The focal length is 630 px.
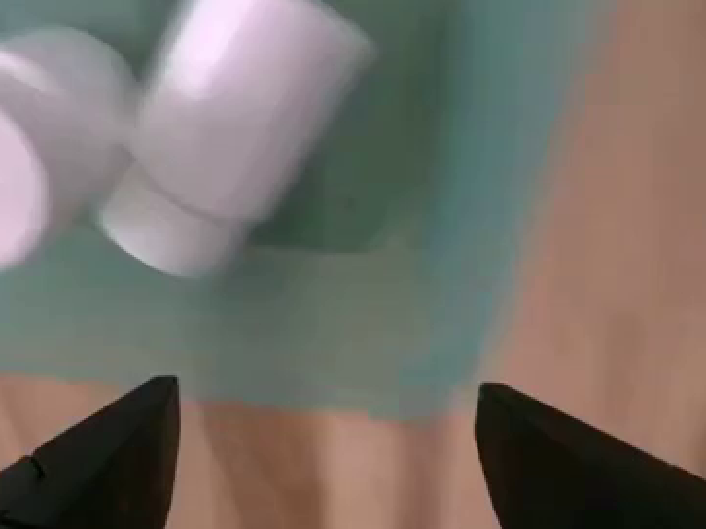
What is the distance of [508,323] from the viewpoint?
0.211 metres

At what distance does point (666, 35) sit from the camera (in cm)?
18.0

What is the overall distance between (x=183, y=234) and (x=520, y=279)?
109mm

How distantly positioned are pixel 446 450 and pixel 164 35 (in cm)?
16.6

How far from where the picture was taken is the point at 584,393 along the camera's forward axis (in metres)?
0.225

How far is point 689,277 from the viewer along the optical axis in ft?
0.687

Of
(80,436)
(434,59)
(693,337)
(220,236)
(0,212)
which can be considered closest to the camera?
(80,436)

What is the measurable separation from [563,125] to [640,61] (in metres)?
0.025

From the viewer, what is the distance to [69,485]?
6.3 cm

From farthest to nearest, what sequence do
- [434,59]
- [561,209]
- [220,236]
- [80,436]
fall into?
1. [561,209]
2. [434,59]
3. [220,236]
4. [80,436]

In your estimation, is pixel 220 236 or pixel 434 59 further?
pixel 434 59

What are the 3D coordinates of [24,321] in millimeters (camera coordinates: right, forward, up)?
(-109, 196, -19)

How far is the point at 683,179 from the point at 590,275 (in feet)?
0.121

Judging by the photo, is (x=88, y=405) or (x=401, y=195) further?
(x=88, y=405)

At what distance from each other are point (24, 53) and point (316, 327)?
11.8 cm

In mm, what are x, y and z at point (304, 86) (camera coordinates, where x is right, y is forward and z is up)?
(-11, 134, 37)

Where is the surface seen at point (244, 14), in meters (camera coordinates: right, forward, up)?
(-0.022, 0.125, 0.049)

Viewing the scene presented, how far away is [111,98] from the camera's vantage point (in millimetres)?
139

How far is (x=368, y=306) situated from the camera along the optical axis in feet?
0.669

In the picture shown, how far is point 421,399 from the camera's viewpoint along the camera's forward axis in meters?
0.220

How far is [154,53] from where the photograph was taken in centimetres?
16.9

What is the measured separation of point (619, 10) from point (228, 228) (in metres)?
0.117

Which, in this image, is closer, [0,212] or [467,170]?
[0,212]
